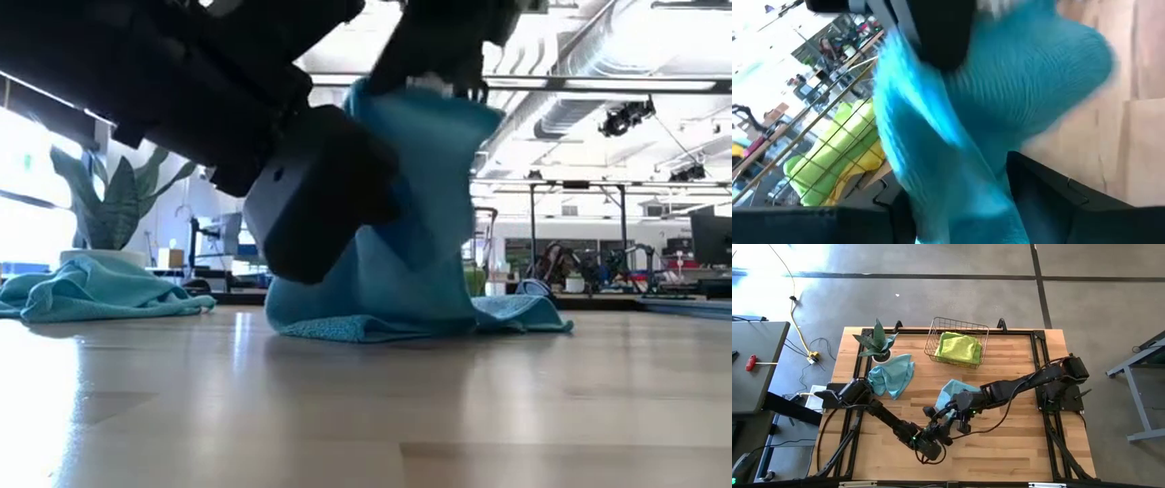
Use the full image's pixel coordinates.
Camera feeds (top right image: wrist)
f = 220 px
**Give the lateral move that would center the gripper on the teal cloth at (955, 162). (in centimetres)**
left by 0.8

